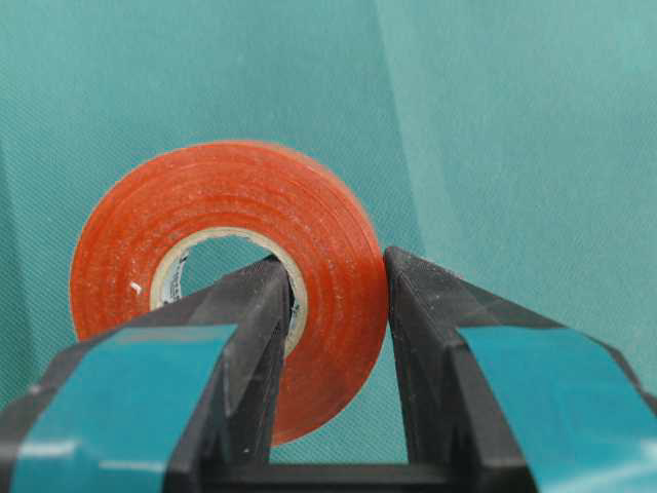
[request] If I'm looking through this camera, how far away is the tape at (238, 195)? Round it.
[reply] 5 inches
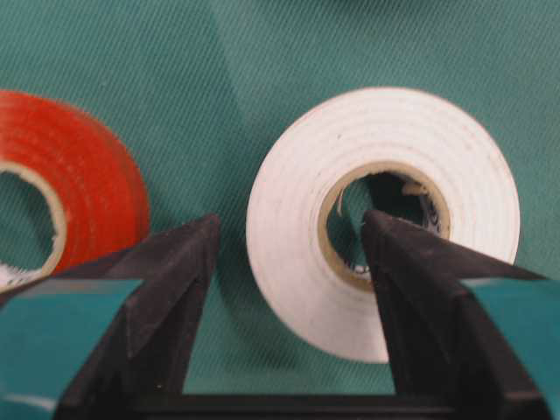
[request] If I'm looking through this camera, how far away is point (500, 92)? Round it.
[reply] 7 inches
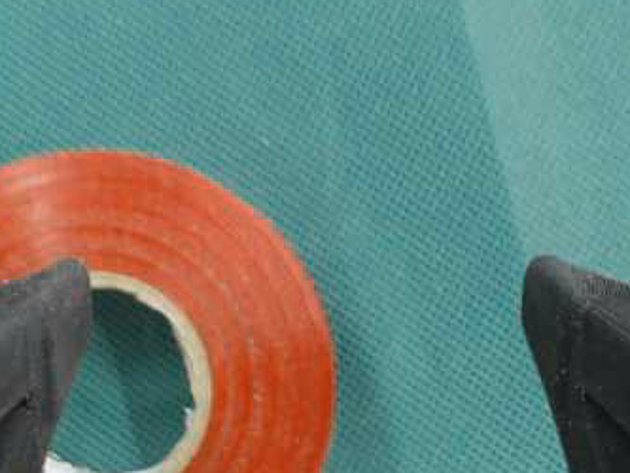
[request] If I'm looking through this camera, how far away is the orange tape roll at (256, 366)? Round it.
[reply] 7 inches
